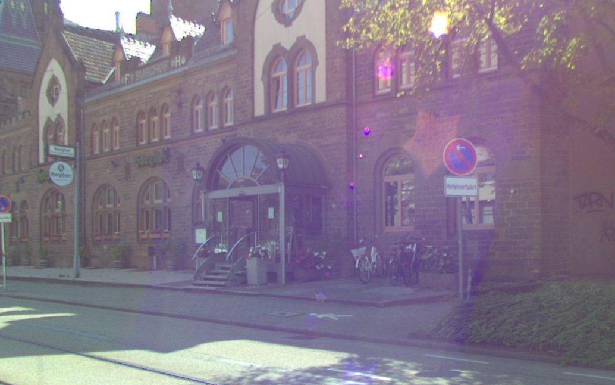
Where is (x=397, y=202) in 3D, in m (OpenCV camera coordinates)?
(2.67, 0.29, 17.54)

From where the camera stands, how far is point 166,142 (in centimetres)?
2545

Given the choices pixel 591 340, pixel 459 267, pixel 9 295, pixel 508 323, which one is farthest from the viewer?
pixel 9 295

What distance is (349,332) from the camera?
33.6ft

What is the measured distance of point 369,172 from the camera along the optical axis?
18079mm

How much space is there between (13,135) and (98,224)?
34.4ft

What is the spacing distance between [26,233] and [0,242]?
2625mm

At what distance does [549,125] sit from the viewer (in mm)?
14683

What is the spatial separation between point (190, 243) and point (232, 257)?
5.32 metres

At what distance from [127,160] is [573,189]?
19.4 m

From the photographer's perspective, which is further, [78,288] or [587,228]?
[78,288]

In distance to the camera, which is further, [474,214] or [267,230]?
[267,230]

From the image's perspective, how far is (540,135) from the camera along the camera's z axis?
1462cm

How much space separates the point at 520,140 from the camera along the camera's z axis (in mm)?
14903

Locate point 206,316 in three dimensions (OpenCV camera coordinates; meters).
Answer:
(-2.21, 2.65, 12.95)

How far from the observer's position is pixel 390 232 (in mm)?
17764

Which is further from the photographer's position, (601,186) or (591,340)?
(601,186)

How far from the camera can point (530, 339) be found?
316 inches

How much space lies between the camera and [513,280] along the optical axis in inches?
580

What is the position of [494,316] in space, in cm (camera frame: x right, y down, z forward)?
(283, 181, 877)

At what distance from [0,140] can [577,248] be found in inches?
1341

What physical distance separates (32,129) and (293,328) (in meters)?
27.1

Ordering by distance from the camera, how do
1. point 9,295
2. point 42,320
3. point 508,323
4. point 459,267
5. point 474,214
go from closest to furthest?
1. point 508,323
2. point 42,320
3. point 459,267
4. point 474,214
5. point 9,295
